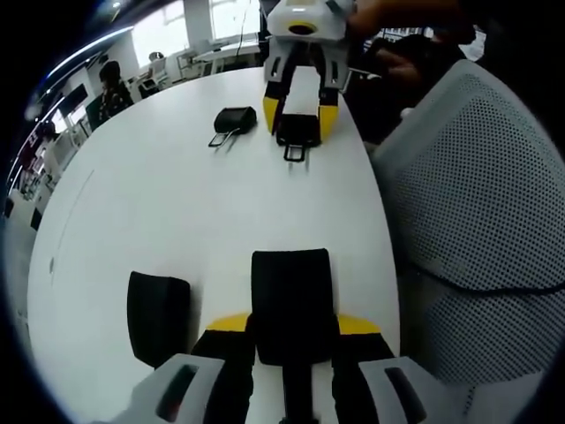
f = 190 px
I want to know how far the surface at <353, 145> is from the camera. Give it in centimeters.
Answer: Measured from the camera, the surface at <353, 145> is 21.4 centimeters away.
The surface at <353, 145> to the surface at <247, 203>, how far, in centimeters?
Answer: The straight-line distance between the surface at <353, 145> and the surface at <247, 203> is 15.2 centimeters.
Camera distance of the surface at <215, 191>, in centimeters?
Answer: The range from the camera to the surface at <215, 191> is 17.7 centimeters.
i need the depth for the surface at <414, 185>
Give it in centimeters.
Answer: Looking through the camera, the surface at <414, 185> is about 15.2 centimeters away.
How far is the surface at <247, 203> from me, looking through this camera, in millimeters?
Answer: The distance between the lens and the surface at <247, 203> is 169 millimeters.
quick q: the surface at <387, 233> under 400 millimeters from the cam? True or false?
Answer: true
